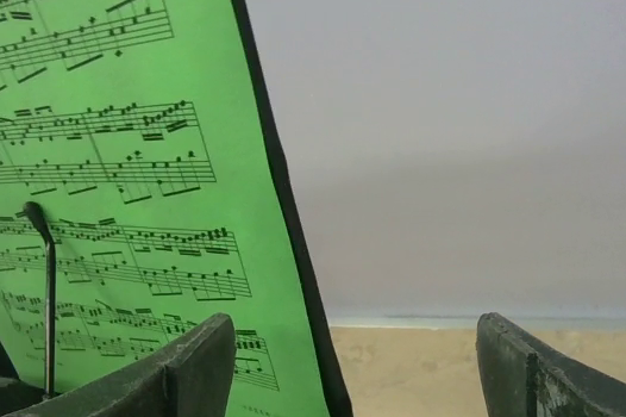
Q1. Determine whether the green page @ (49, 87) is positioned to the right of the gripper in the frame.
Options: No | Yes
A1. No

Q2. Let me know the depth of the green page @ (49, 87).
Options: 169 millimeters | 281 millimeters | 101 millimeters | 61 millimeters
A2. 169 millimeters

